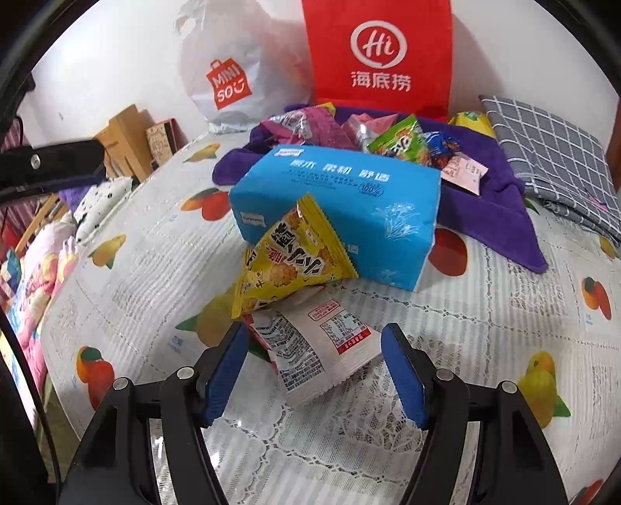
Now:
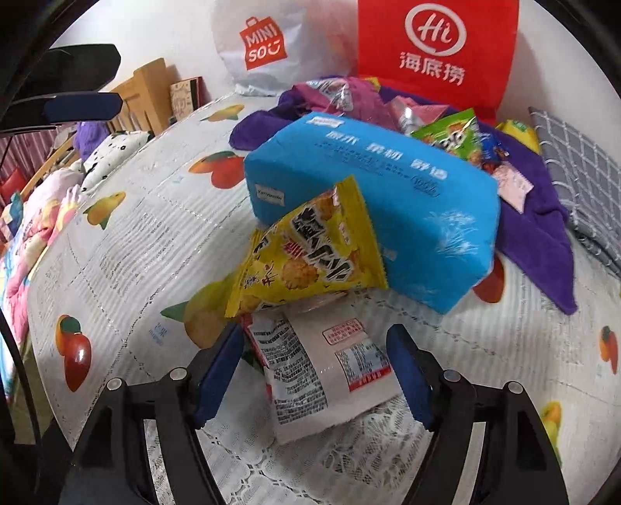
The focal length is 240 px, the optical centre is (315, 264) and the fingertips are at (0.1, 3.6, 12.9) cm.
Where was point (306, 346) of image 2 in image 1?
[298, 328]
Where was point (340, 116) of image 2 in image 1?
[302, 145]
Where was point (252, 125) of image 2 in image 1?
[230, 162]
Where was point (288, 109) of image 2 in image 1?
[259, 144]
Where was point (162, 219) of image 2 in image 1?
[164, 253]
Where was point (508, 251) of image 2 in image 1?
[467, 230]
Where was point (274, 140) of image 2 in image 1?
[250, 173]
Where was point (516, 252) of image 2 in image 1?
[475, 229]
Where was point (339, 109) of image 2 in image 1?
[300, 138]
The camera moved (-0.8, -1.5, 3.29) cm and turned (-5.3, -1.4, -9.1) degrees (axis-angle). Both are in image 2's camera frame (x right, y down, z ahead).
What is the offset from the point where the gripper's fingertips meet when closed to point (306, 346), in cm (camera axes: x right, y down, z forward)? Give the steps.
Same point in image 1: (298, 328)
Lens distortion: small
With the camera's turn undone = (298, 328) rotated by (5.3, 1.4, 9.1) degrees = (296, 302)
Shift in y = 302 - 346 = -44 px
Pixels from centre = 302 - 264 = 38 px
Depth = (focal length * move down - pixels from centre * move ahead) / shift = (240 * (-1.5) - 38 * 3.29) / (-44) = (-360 - 125.02) / (-44) = -485.02 / (-44) = 11.0 cm
Right of the camera = (x - centre x) * depth / focal length = (306 - 315) * 11.0 / 240 = -0.4 cm
Down from the camera = (y - centre y) * depth / focal length = (346 - 264) * 11.0 / 240 = 3.8 cm
Offset = (right, down, depth) - fingertips = (-0.4, 3.8, 11.0) - (0.1, 3.6, 12.9) = (-0.5, 0.2, -1.9) cm
Between the fingers? yes
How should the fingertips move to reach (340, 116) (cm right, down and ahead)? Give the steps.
Same point in image 1: (302, 145)
Lens distortion: too large to triangulate
Estimated depth: about 15.0 cm
Right of the camera: about 1.9 cm
Down from the camera: about -10.7 cm
Offset = (right, down, depth) - fingertips = (1.9, -10.7, 15.0) - (0.1, 3.6, 12.9) = (1.8, -14.3, 2.1) cm
Between the fingers? no
